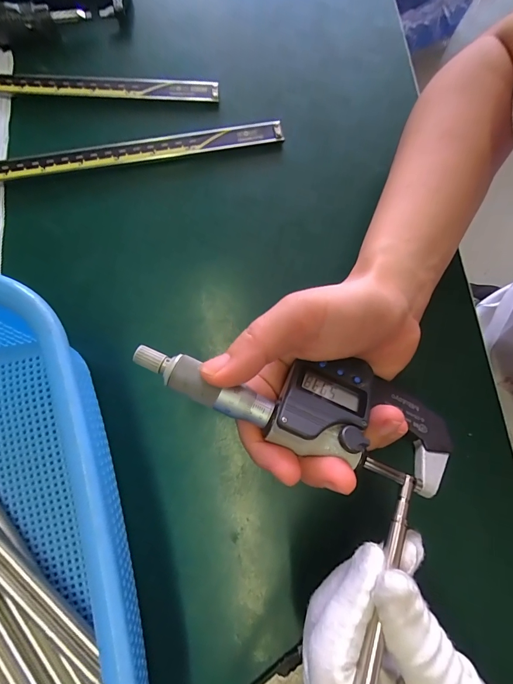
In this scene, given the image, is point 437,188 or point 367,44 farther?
point 367,44

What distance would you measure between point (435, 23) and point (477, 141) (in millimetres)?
1477

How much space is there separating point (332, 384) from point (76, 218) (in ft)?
0.674

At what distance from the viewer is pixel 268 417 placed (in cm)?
15.5

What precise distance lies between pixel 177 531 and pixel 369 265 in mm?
196

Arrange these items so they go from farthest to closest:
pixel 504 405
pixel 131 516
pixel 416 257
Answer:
pixel 504 405 > pixel 131 516 > pixel 416 257

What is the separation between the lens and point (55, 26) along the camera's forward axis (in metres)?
0.249

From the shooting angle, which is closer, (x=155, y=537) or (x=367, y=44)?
(x=155, y=537)

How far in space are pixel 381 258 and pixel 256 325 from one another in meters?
0.076

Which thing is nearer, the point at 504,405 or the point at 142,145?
the point at 142,145

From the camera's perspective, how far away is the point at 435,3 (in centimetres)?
113.7

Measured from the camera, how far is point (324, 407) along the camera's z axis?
155mm

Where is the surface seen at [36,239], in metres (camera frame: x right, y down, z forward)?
(-0.150, -0.070, 0.226)

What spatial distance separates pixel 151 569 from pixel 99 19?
0.388 metres

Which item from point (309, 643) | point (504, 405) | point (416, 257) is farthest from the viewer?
point (504, 405)

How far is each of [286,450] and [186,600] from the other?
130 millimetres

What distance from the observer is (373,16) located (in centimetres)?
27.3

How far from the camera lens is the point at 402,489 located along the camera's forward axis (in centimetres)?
15.7

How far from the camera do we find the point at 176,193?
9.60 inches

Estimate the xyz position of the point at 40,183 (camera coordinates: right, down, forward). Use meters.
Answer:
(-0.150, -0.110, 0.231)

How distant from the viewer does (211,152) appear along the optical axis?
0.241m

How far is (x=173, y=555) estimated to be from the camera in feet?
0.672

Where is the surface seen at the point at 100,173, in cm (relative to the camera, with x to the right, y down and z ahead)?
(-11.0, -11.9, 23.5)
